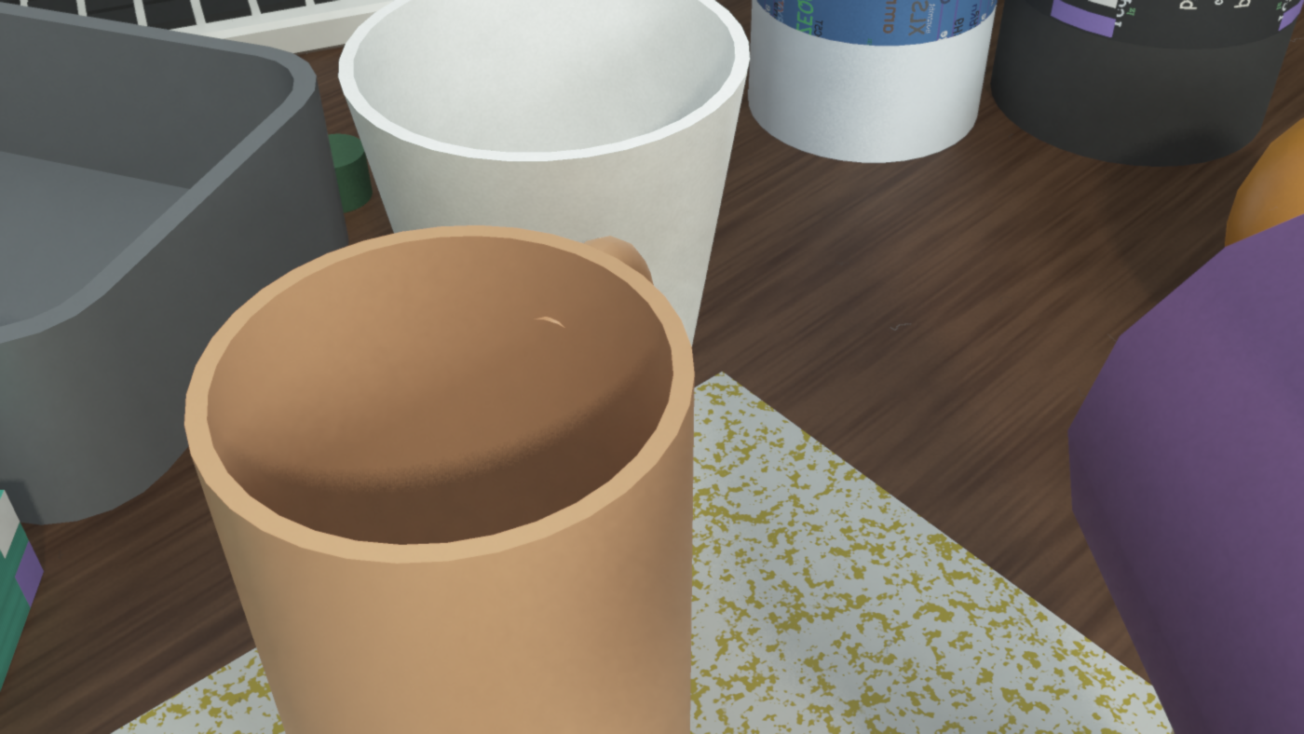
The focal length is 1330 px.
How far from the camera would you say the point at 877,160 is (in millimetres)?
414

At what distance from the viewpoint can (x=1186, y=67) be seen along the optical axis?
1.275 ft

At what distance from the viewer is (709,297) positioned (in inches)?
14.35

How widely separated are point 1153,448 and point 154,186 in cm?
34.5

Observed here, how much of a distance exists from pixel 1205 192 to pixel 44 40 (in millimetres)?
346

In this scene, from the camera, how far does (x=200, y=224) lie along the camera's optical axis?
12.16 inches

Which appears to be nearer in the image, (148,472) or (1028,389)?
(148,472)

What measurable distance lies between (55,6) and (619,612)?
1.256 ft

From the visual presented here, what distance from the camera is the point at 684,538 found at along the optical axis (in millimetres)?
199

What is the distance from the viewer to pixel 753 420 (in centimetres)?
32.7

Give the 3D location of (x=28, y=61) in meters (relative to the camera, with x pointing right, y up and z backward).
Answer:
(-0.184, 0.090, -0.391)

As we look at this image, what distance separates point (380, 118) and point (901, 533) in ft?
0.474

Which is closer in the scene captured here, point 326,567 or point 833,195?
point 326,567

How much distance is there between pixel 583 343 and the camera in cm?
22.3

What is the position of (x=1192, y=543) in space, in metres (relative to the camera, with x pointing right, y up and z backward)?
(0.051, -0.016, -0.124)

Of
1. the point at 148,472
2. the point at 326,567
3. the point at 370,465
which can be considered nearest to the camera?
the point at 326,567

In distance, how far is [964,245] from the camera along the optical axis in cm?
38.1

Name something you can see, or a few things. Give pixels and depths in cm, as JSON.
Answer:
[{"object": "mug", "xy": [453, 446], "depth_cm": 24.6}]
